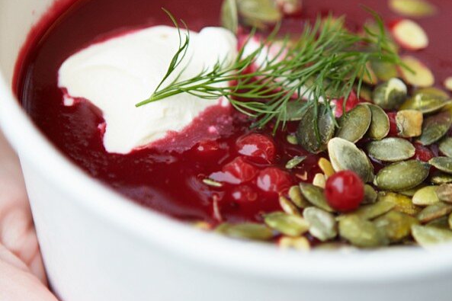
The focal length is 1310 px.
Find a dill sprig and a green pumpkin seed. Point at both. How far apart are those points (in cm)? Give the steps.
Dill sprig: pixel (285, 69), depth ≈ 30.0 cm
Green pumpkin seed: pixel (402, 175), depth ≈ 28.3 cm
Offset across the image ≈ 3.5 cm
Depth offset = 30.0 - 28.3 = 1.7 cm
Total distance = √(offset across the image² + depth offset²) = √(3.5² + 1.7²) = 3.9 cm
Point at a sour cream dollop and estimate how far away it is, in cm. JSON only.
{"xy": [139, 79], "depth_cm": 29.1}
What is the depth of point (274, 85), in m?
0.306
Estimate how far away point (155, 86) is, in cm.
29.1
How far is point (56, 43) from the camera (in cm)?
30.9
